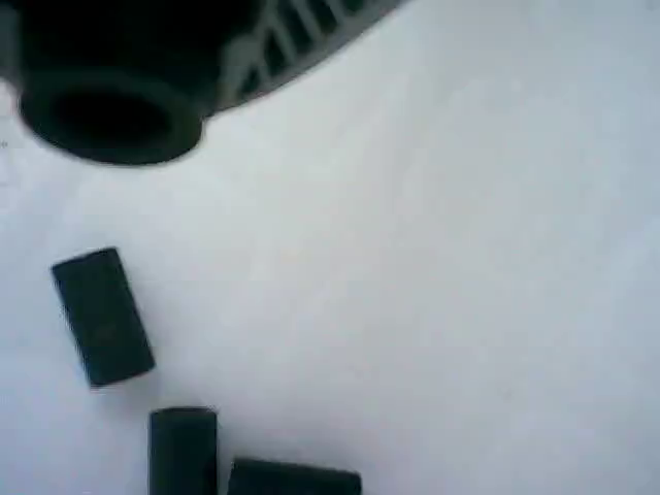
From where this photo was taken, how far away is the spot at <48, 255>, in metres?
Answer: Approximately 0.274 m.
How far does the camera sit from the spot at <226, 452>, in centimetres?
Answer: Approximately 27.7 cm.
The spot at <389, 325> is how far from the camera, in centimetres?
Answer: Approximately 29.0 cm.
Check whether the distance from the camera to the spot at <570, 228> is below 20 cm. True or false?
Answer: False.
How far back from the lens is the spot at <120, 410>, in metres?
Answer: Approximately 0.275 m.
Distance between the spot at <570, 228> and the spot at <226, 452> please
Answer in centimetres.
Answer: Approximately 25.5 cm.
